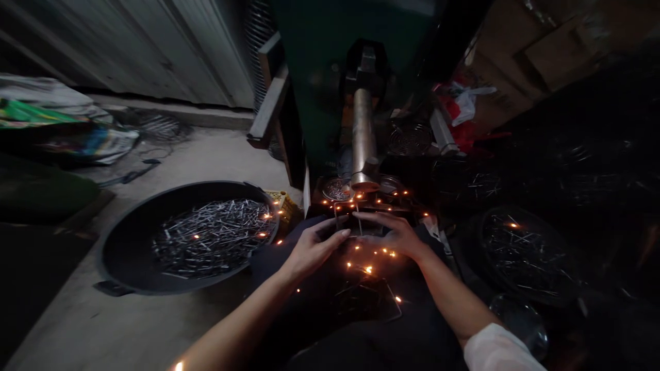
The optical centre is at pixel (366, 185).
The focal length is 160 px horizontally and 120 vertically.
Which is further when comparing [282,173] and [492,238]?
[282,173]

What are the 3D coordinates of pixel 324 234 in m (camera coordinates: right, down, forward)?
(-0.075, 0.117, 0.289)

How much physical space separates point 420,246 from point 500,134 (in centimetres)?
81.8

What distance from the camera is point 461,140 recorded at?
2.527 ft

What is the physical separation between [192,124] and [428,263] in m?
1.69

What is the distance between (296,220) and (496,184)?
1.04m

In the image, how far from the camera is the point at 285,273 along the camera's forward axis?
9.43 inches

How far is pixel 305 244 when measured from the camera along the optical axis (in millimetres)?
258

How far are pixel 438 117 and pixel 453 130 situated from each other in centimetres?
44.1

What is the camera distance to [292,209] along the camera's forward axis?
93.5cm

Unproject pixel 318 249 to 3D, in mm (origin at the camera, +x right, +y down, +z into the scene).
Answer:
(-75, 134, 254)

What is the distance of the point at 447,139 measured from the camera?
0.34 metres

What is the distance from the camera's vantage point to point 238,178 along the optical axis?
0.99 meters

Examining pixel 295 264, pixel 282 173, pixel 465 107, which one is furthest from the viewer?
pixel 282 173

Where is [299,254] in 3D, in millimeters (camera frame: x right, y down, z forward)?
(-102, 142, 250)

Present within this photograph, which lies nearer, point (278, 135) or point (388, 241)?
point (388, 241)

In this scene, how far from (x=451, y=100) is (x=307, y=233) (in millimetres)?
660

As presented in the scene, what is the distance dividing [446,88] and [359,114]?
1.528 ft

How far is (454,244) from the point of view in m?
0.66

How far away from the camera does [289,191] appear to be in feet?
3.46

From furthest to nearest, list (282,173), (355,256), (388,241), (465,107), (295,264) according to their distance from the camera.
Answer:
(282,173) → (465,107) → (355,256) → (388,241) → (295,264)

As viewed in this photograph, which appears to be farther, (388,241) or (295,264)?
(388,241)

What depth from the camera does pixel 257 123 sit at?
30.1cm
